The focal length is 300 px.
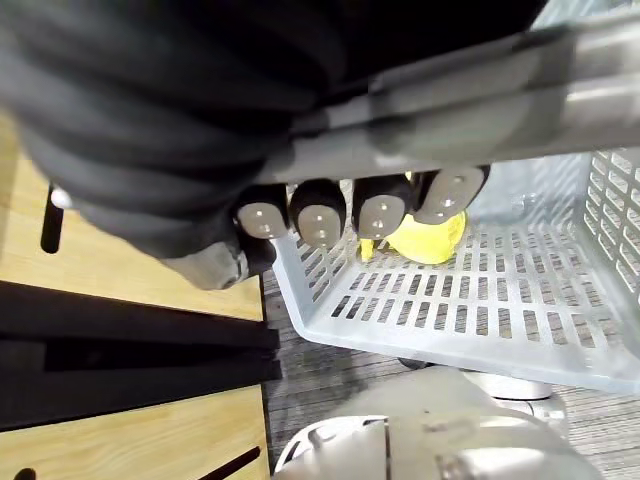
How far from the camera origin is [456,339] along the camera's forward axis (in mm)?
243

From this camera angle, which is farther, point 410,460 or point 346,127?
point 410,460

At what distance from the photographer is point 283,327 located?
0.72m

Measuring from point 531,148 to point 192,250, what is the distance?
8.1cm

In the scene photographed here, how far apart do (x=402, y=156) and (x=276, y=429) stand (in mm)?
765

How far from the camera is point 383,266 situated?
0.33 metres

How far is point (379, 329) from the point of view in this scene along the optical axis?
0.890 feet

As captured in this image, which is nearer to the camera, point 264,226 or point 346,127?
point 346,127

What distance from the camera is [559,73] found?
0.160 feet

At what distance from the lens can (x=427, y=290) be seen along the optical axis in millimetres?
291

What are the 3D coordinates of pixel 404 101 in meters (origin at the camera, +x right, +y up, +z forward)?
(0.018, 0.030, 0.061)

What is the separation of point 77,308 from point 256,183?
422 millimetres

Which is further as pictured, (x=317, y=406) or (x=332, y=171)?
(x=317, y=406)

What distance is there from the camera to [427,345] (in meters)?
0.24

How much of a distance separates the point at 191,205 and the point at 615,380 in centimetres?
26.2

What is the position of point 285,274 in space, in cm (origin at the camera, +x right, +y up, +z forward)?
(-2.3, -1.9, 25.4)

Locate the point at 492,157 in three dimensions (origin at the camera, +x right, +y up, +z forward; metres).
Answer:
(0.037, 0.019, 0.062)

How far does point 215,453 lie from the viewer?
1.743 ft

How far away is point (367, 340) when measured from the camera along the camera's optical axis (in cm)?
26.8

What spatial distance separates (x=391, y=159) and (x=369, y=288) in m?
0.26

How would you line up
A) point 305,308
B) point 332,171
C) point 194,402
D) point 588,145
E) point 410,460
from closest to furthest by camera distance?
point 588,145 < point 332,171 < point 410,460 < point 305,308 < point 194,402

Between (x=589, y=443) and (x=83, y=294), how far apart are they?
31.75 inches

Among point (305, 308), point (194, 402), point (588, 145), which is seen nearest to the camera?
point (588, 145)
